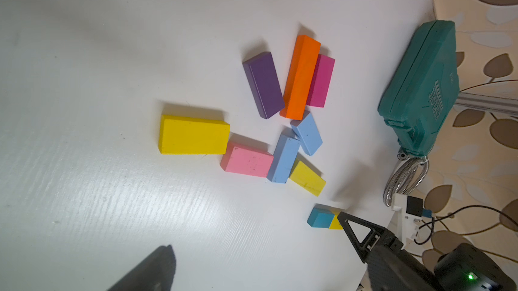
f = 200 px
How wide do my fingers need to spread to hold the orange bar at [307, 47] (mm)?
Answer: Around 30 mm, I'd say.
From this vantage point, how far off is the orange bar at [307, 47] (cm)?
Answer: Around 23 cm.
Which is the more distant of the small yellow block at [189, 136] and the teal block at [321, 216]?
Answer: the teal block
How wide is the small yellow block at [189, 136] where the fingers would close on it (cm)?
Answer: 3 cm wide.
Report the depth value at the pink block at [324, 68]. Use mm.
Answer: It's roughly 254 mm from the lens.
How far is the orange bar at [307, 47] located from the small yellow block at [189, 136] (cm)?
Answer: I'd say 16 cm.
